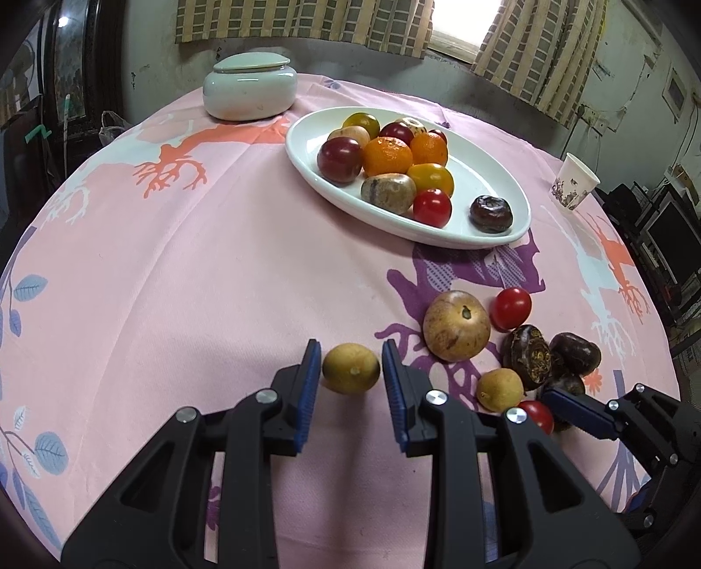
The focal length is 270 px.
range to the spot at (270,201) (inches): 7.8
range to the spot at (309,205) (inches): 8.0
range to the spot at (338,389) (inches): 4.7
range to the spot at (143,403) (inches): 3.8
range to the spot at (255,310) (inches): 5.7
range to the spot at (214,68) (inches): 9.5
